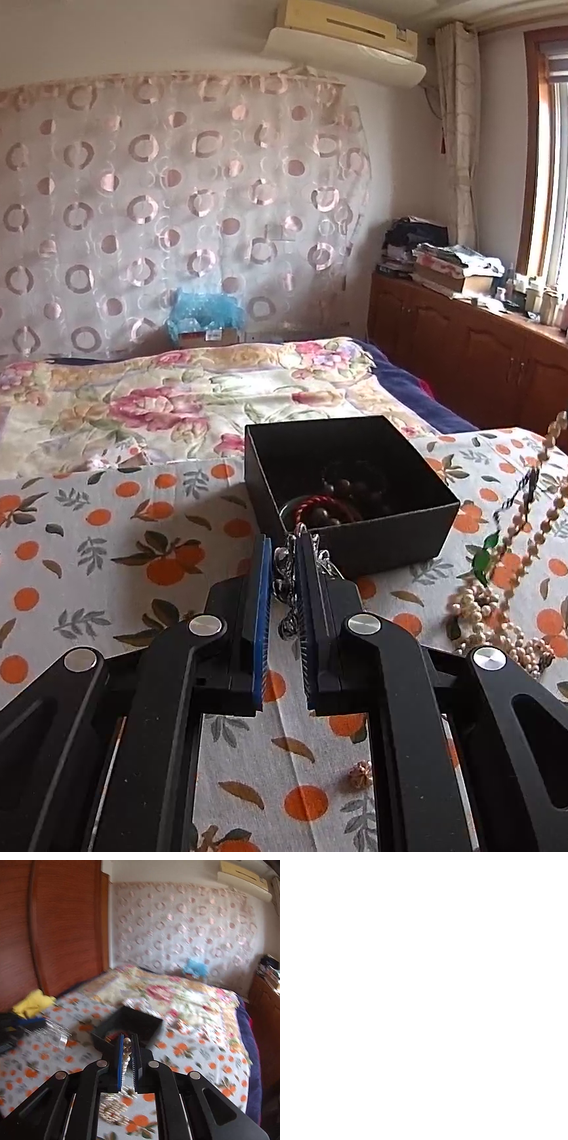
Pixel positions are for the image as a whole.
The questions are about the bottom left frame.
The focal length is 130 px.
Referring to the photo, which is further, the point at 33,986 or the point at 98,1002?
the point at 33,986

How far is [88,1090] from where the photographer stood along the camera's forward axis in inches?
2.05

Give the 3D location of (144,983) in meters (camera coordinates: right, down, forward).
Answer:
(0.044, -0.159, 1.293)

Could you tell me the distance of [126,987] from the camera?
47.04 inches

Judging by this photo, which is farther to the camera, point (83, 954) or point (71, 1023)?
point (83, 954)

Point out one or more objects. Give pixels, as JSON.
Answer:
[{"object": "blurred bead necklace", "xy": [127, 1049]}]

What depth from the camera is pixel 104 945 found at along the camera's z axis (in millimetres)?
2115

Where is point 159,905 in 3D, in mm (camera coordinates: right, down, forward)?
(329, -1430, 1617)

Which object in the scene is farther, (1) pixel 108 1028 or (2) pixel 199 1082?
(1) pixel 108 1028

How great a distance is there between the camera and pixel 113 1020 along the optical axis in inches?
13.69

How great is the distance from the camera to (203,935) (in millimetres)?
1619

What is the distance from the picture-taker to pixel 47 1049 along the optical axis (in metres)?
0.27

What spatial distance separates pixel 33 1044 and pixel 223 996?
144.4cm

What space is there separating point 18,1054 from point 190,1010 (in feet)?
3.33

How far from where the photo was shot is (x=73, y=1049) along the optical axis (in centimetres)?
28.5

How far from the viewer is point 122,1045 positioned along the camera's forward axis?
9.9 centimetres

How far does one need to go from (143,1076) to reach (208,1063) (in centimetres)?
28.2

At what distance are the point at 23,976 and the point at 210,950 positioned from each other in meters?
2.20
